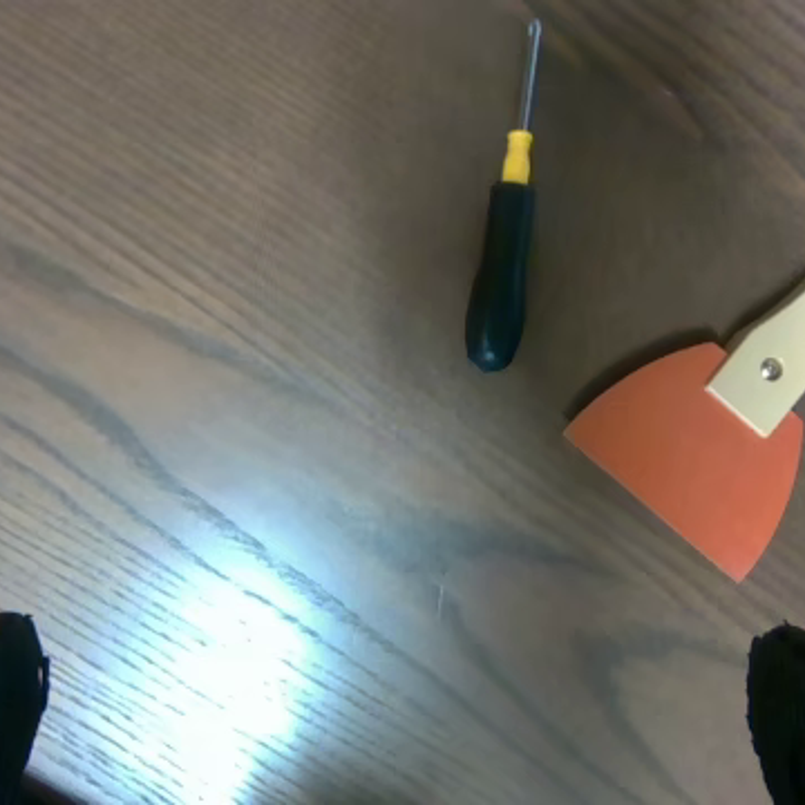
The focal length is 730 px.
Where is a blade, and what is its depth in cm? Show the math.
Pixel: (712, 472)
Edges: (626, 379), (781, 510)
Size in the image = √((781 - 626)² + (510 - 379)²) = 203 px
True size ≈ 8.5 cm
Distance = focal length · true size / size in the image = 730 · 8.5 / 203 = 30.6 cm
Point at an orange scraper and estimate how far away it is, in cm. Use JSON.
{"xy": [692, 432], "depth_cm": 29.9}
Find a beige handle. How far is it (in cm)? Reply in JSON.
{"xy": [761, 381], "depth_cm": 29.8}
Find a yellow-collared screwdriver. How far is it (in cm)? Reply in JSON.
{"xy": [497, 291], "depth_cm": 29.2}
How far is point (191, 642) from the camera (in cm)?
30.7
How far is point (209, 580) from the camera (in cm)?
30.7
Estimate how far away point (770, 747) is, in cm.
9.1
